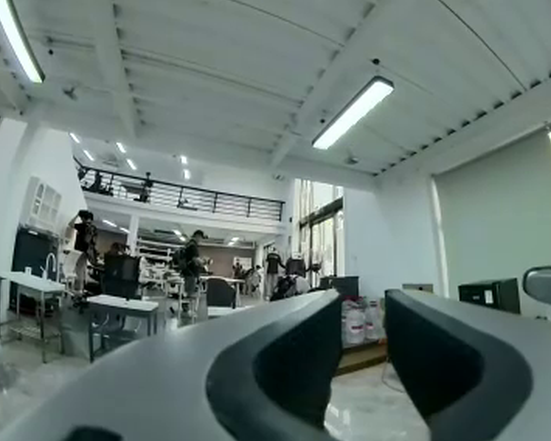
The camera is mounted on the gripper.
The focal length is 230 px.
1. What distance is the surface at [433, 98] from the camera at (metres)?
That's 1.78 m.
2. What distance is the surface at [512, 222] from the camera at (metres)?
That's 1.77 m.
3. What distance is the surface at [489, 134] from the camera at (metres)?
That's 1.81 m.
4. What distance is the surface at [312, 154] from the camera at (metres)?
That's 3.46 m.
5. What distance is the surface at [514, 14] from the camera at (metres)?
That's 0.65 m.
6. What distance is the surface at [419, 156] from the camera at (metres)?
That's 2.89 m.
